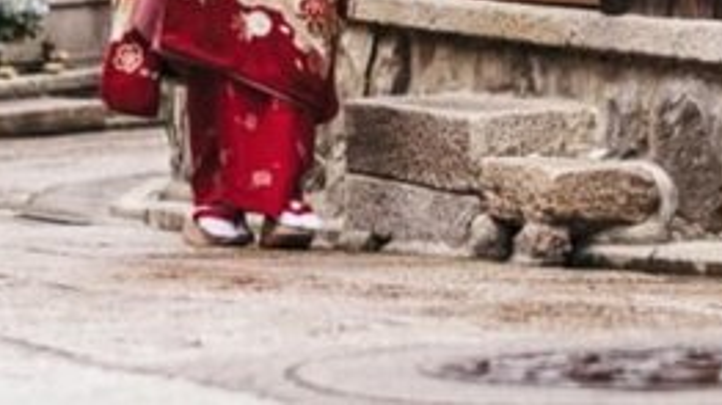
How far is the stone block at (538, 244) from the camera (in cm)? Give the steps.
Edges: (512, 243), (574, 243)
Real span ≈ 17.7 cm
Span in pixels = 574 - 512 = 62 px
Focal length ≈ 3500 px
Distance from the camera = focal length * real span / span in pixels = 3500 * 17.7 / 62 = 999.2 cm
